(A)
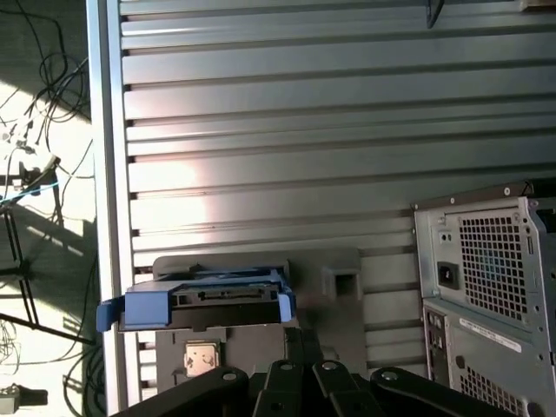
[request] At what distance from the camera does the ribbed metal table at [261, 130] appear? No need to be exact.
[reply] 38 cm.
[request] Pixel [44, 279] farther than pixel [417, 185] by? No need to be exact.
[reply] 79 cm.
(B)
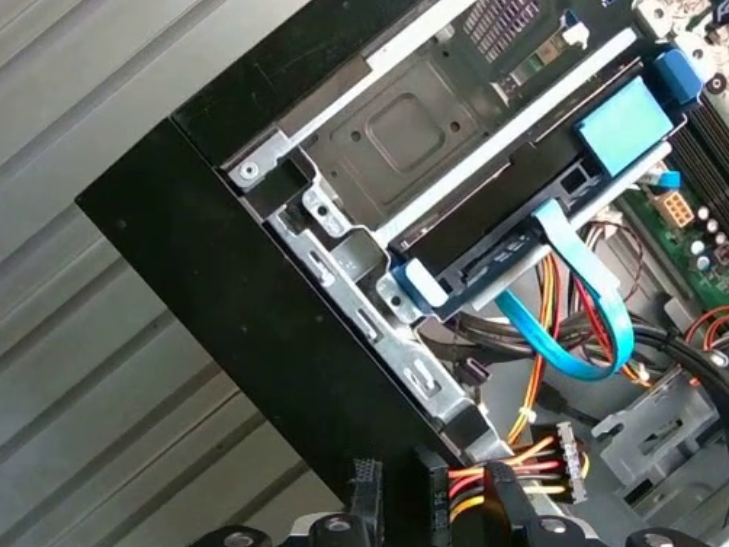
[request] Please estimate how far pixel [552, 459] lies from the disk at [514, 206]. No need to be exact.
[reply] 8 cm.
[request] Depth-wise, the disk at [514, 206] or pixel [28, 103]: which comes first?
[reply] The disk at [514, 206].
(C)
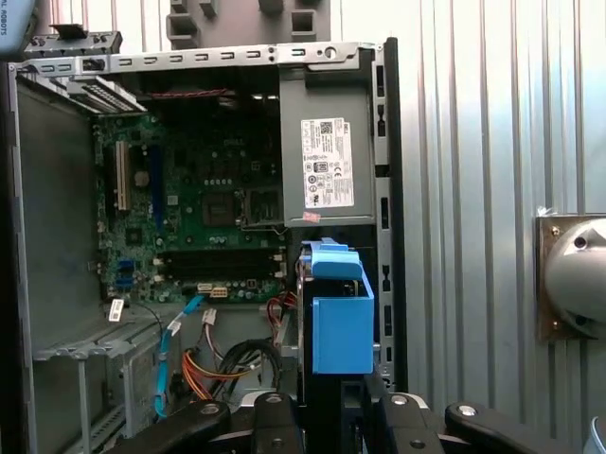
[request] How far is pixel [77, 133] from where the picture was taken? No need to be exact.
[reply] 44 cm.
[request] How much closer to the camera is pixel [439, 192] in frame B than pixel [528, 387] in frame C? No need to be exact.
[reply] 30 cm.
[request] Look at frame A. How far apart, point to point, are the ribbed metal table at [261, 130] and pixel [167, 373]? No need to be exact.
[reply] 27 cm.
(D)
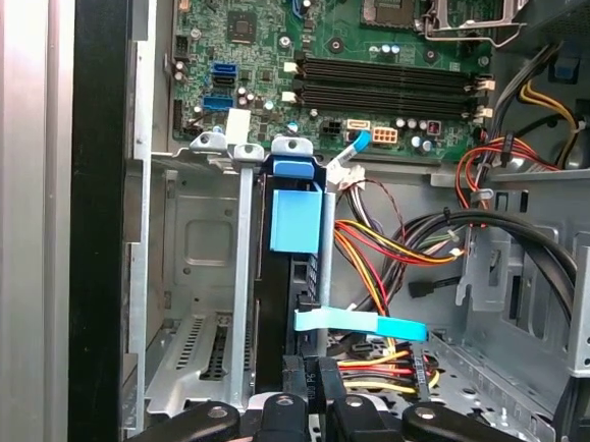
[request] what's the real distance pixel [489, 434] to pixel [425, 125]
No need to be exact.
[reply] 25 cm.
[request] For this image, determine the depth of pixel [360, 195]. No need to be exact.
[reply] 31 cm.
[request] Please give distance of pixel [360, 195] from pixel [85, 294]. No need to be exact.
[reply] 21 cm.
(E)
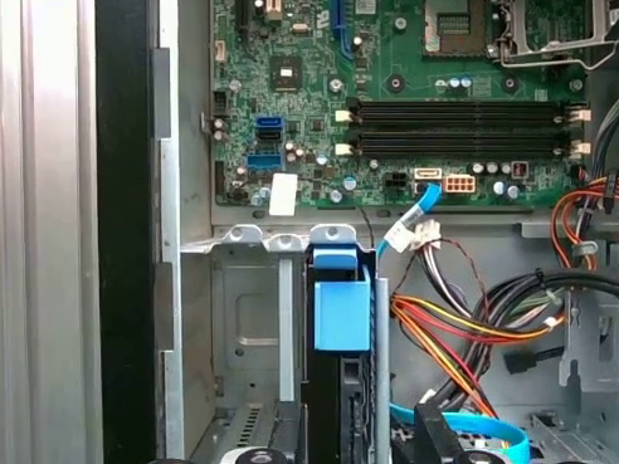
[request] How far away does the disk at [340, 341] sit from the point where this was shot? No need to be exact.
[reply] 19 cm.
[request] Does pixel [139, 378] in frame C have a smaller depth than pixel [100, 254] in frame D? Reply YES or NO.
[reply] NO.
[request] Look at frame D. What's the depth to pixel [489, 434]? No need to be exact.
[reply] 10 cm.
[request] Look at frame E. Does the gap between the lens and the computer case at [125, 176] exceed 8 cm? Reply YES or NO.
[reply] YES.
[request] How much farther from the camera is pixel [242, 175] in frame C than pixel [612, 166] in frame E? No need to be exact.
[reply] 14 cm.
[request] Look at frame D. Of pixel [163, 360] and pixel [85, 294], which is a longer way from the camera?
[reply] Pixel [163, 360].
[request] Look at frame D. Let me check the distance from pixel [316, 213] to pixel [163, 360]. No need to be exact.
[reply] 13 cm.
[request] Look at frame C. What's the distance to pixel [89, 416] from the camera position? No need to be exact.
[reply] 35 cm.
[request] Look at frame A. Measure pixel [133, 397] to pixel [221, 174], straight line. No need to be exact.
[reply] 25 cm.
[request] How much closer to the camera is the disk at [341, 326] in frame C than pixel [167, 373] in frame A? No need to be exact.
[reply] 23 cm.
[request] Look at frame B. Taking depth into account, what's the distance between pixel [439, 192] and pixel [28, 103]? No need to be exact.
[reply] 26 cm.
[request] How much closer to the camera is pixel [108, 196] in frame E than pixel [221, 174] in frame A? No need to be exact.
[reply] 20 cm.
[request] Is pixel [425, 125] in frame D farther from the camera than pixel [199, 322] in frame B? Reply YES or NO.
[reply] YES.
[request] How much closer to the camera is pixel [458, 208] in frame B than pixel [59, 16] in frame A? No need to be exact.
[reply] 102 cm.
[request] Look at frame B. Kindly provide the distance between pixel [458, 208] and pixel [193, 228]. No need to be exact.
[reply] 8 cm.
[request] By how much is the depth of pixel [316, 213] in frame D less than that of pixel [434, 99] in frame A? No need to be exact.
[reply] 21 cm.
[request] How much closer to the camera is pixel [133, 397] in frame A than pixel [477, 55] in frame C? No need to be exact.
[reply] 12 cm.
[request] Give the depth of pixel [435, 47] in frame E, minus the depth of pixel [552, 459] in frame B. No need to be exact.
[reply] 14 cm.
